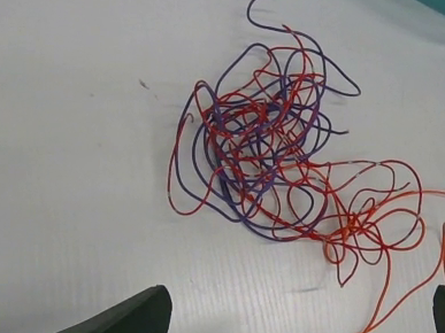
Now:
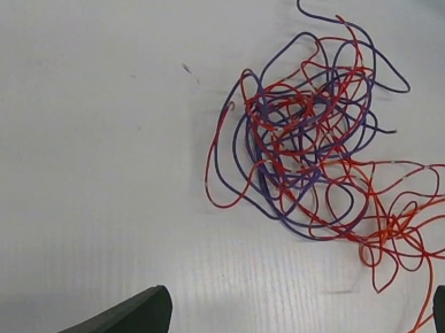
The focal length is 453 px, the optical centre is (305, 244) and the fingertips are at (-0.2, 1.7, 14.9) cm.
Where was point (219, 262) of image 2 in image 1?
[187, 269]
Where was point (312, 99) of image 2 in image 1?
[265, 106]
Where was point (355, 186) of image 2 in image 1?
[313, 186]
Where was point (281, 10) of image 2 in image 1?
[232, 23]
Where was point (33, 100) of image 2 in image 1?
out of view
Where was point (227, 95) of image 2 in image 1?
[183, 108]
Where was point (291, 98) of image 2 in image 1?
[246, 106]
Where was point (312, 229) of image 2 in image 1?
[275, 230]
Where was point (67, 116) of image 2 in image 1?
[27, 137]
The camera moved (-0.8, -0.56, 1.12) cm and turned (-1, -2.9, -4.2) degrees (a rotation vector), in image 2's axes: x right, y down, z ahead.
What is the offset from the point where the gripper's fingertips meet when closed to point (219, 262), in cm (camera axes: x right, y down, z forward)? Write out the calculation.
Same point in image 1: (187, 269)
Lens distortion: small, but the parallax is too slight for a reliable depth
Estimated depth: about 27.8 cm
Right of the camera = (x - centre x) * depth / focal length = (219 - 305) * 27.8 / 453 = -5.3 cm
Down from the camera = (y - centre y) * depth / focal length = (262 - 244) * 27.8 / 453 = 1.1 cm
Offset = (right, down, depth) - fingertips = (-5.3, 1.1, 27.8) - (-0.2, 1.7, 14.9) = (-5.1, -0.6, 12.9) cm
Would the fingertips close on that exact spot? no
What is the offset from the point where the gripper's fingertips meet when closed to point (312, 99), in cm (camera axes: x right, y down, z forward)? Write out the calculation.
Same point in image 1: (265, 106)
Lens distortion: small, but the parallax is too slight for a reliable depth
Estimated depth: about 30.3 cm
Right of the camera = (x - centre x) * depth / focal length = (312 - 305) * 30.3 / 453 = 0.5 cm
Down from the camera = (y - centre y) * depth / focal length = (99 - 244) * 30.3 / 453 = -9.7 cm
Offset = (right, down, depth) - fingertips = (0.5, -9.7, 30.3) - (-0.2, 1.7, 14.9) = (0.7, -11.4, 15.4) cm
Would the fingertips close on that exact spot? no
